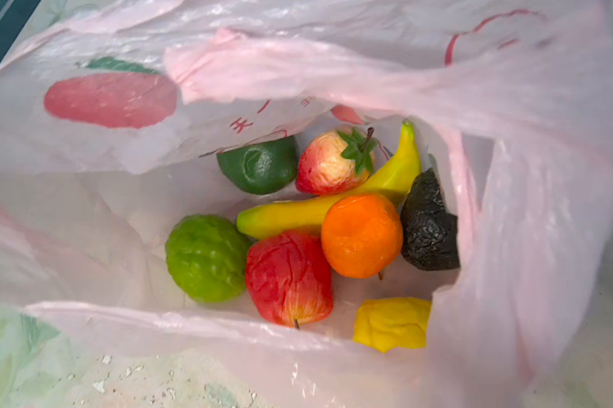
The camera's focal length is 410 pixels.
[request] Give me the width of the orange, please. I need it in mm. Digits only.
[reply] 54
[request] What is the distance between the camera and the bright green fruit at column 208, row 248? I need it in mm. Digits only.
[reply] 310
